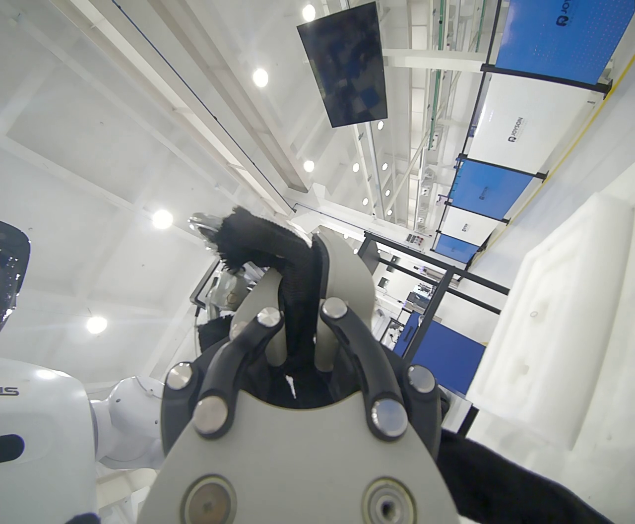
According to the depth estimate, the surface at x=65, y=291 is 3.0 m from the camera.
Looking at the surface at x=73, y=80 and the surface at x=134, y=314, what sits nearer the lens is the surface at x=73, y=80.
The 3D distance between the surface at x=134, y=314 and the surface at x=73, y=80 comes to 3.2 m.
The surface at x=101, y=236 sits 3.0 m from the camera.
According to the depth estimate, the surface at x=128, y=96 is 2.6 m from the camera.
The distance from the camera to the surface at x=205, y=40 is 2.5 m.
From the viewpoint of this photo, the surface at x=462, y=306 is 3.8 m away.
